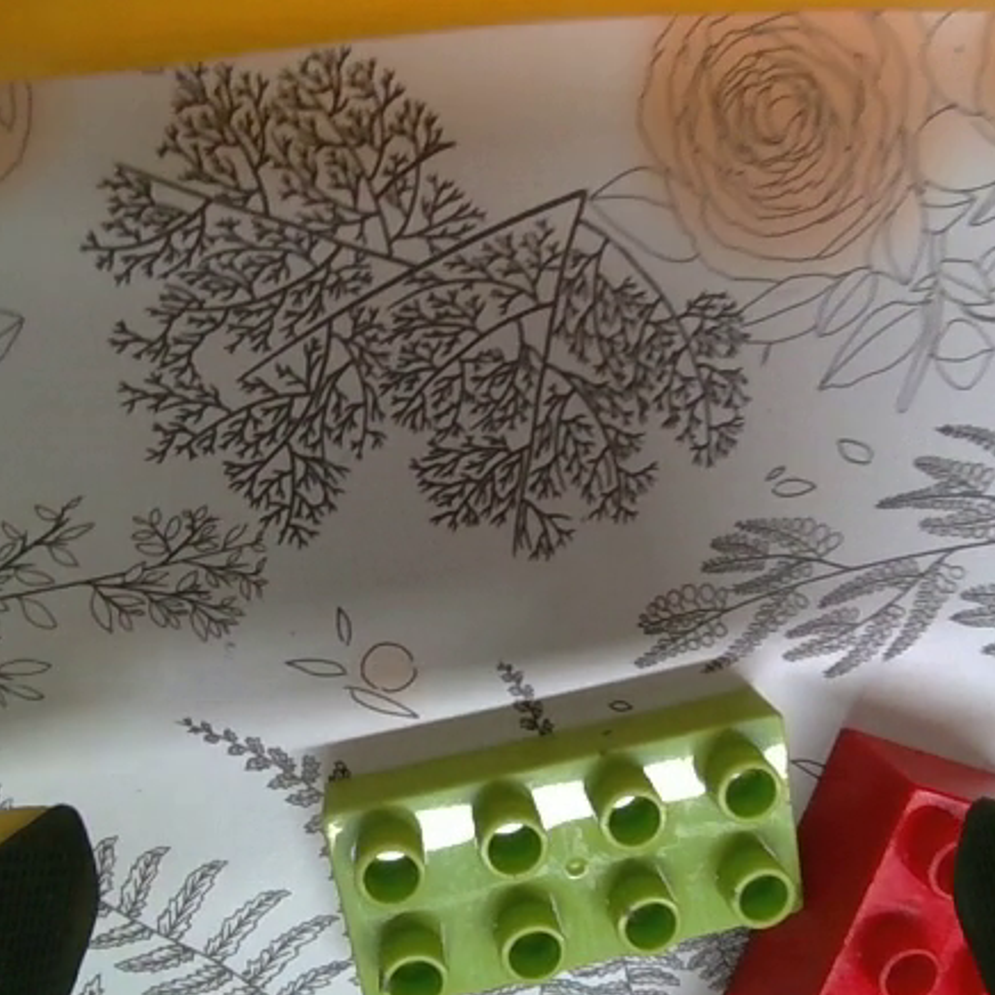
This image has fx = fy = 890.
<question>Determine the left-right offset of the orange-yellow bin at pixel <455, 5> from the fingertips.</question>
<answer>Left 8 mm.</answer>
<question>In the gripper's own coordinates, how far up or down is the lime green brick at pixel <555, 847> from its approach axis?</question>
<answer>Down 20 mm.</answer>
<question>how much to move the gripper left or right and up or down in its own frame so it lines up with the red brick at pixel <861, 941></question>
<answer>Right 47 mm; down 32 mm.</answer>
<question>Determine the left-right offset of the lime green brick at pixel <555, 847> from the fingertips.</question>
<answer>Right 5 mm.</answer>
